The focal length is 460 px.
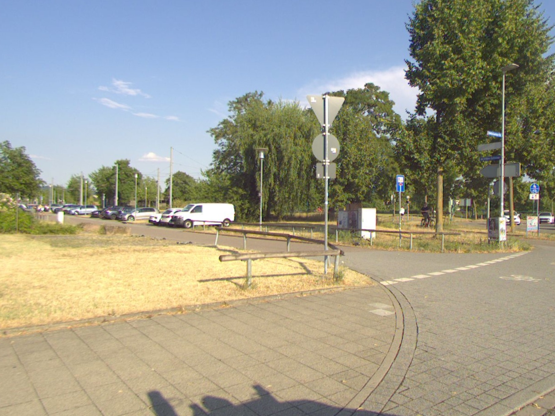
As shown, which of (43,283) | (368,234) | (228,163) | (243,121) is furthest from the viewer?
(228,163)

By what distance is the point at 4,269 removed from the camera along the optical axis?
9.06m

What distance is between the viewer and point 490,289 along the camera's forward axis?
812cm

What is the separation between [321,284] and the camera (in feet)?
26.5

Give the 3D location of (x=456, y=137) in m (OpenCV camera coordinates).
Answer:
(7.54, -2.84, 18.62)

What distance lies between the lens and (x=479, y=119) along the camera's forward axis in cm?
2060

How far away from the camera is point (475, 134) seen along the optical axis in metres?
21.0

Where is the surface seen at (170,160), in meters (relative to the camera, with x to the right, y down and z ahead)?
(-15.25, -6.58, 67.10)

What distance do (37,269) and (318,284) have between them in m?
5.44

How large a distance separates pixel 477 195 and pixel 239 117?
160 feet

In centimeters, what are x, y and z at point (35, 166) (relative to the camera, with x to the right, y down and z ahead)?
(-1893, -313, 3764)

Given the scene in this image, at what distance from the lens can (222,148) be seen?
2053 inches

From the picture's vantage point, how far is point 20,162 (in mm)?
36194

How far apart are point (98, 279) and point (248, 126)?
33656mm

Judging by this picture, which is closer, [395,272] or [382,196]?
[395,272]

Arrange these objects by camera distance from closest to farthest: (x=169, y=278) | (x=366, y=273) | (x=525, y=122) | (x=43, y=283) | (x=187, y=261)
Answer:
(x=43, y=283)
(x=169, y=278)
(x=366, y=273)
(x=187, y=261)
(x=525, y=122)

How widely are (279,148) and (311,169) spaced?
499cm

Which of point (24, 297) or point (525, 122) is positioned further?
point (525, 122)

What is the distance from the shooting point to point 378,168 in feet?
125

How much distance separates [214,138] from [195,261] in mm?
40508

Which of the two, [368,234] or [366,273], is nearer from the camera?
[366,273]

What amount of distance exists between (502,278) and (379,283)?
2991mm

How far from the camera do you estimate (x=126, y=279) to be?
26.6 ft
